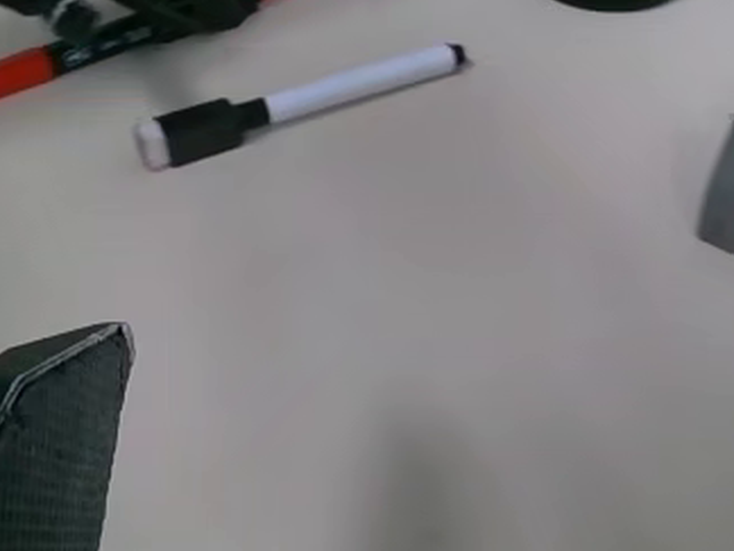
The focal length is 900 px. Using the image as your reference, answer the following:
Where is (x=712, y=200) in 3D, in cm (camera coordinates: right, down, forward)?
(8.6, -1.9, 22.4)

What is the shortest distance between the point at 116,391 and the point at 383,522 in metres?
0.094

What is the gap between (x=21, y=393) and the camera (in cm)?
7.2

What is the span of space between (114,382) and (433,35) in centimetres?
24.3

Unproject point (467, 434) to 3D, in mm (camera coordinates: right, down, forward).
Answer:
(21, 34, 190)

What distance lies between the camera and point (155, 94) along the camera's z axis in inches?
11.62

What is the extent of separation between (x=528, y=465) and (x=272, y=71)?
172mm

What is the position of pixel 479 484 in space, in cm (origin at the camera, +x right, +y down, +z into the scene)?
(2.3, 4.3, 18.2)

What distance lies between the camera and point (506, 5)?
1.066 feet

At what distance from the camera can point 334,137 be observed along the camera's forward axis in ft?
0.899

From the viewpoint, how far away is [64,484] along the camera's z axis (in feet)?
0.260

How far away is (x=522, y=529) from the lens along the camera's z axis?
0.569 feet

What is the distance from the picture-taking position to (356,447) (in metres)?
0.190

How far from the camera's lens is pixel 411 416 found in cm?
19.5

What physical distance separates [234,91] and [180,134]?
0.043 m

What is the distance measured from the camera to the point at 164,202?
0.254 meters
